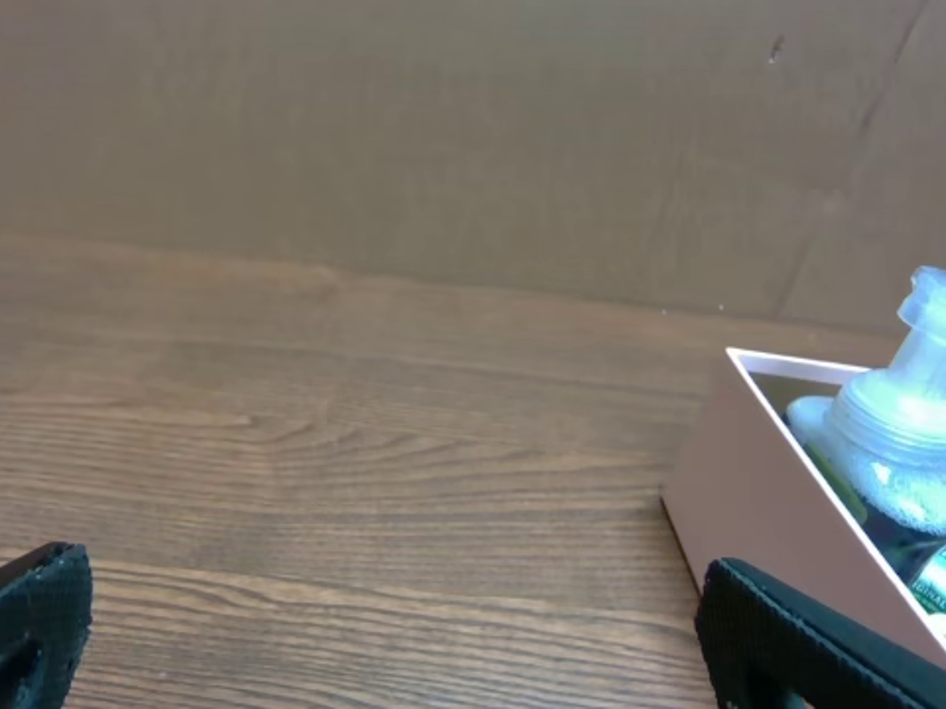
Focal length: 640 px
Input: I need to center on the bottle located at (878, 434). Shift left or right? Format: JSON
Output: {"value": "right"}
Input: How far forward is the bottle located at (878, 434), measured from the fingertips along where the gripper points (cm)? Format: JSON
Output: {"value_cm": 13.8}
